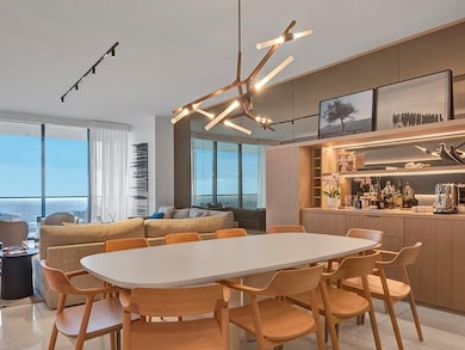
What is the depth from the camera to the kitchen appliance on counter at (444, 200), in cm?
374.0
